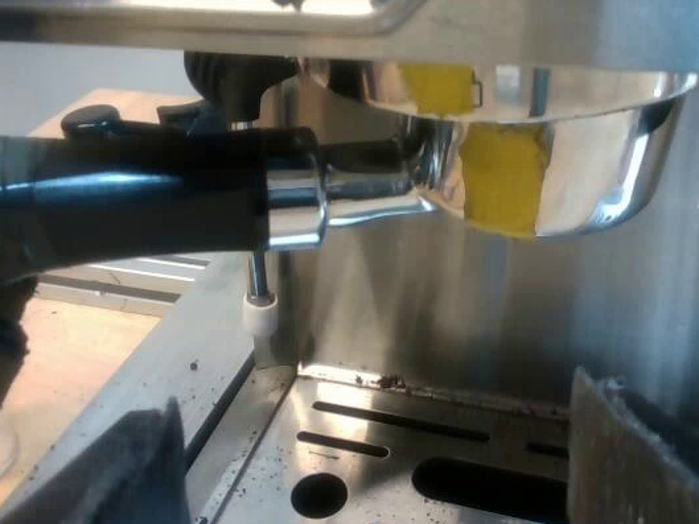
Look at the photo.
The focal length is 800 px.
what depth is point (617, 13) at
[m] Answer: About 0.110 meters from the camera.
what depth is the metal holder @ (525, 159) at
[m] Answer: About 0.174 meters from the camera.
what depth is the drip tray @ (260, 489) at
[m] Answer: About 0.274 meters from the camera.
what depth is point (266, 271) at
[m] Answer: About 0.297 meters from the camera.
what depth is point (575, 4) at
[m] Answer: About 0.111 meters from the camera.
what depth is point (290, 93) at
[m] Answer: About 0.254 meters from the camera.
